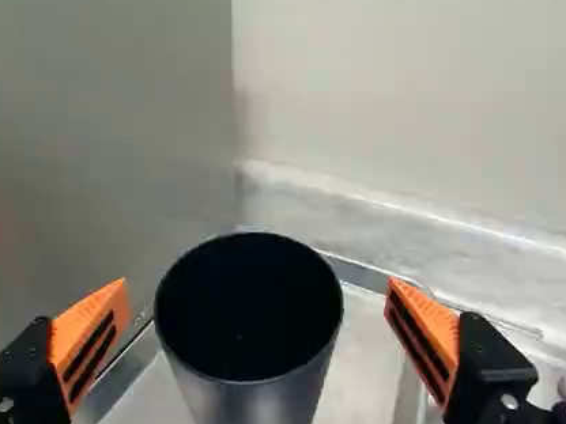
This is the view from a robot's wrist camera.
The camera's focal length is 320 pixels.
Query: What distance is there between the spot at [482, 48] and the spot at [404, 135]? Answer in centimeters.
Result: approximately 9.4 centimetres
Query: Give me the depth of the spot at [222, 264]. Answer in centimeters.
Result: approximately 18.5 centimetres
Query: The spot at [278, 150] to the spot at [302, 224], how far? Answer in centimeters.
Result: approximately 10.0 centimetres
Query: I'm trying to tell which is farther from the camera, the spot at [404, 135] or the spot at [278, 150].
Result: the spot at [278, 150]
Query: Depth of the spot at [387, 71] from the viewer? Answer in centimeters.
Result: approximately 32.2 centimetres
